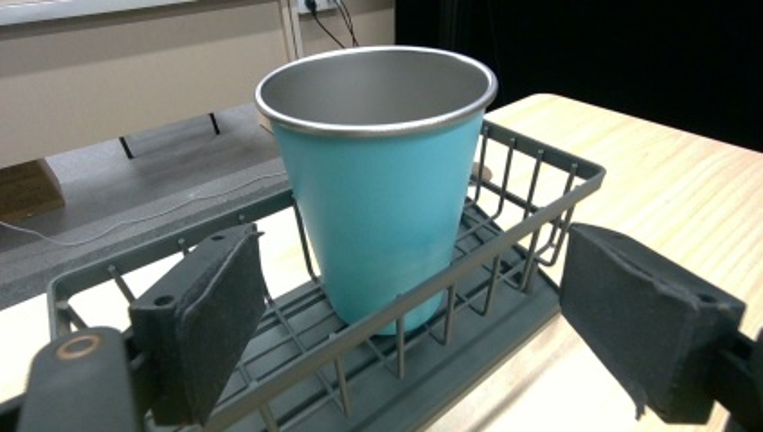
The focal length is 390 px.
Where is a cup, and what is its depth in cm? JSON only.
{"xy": [387, 189], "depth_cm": 12.4}
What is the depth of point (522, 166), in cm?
40.5
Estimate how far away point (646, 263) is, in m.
0.074
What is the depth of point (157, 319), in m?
0.062
